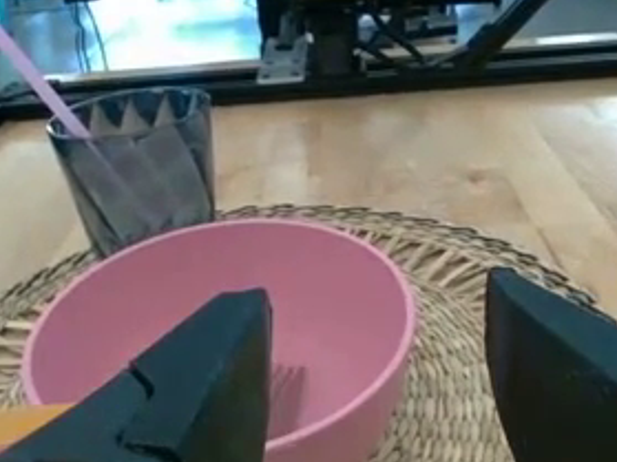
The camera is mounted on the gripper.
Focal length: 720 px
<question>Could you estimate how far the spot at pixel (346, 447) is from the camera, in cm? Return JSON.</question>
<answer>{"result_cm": 23.5}</answer>
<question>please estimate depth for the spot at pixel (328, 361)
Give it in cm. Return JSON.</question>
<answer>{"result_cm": 32.5}</answer>
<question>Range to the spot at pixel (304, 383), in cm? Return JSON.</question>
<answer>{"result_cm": 32.8}</answer>
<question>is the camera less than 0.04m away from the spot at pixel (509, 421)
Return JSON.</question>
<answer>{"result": false}</answer>
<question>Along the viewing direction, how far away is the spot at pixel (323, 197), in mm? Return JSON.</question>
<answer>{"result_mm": 528}</answer>
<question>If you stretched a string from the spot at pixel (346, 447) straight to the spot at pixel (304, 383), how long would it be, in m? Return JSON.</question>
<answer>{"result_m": 0.094}</answer>
